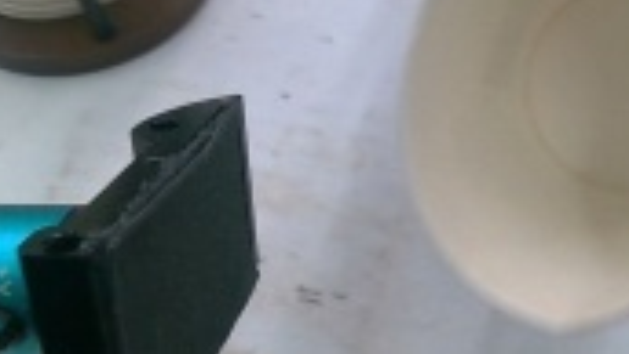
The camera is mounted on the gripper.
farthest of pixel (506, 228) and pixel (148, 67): pixel (148, 67)
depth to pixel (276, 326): 25.5 cm
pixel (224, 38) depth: 32.7 cm
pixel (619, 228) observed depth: 13.5 cm
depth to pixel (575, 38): 14.1 cm
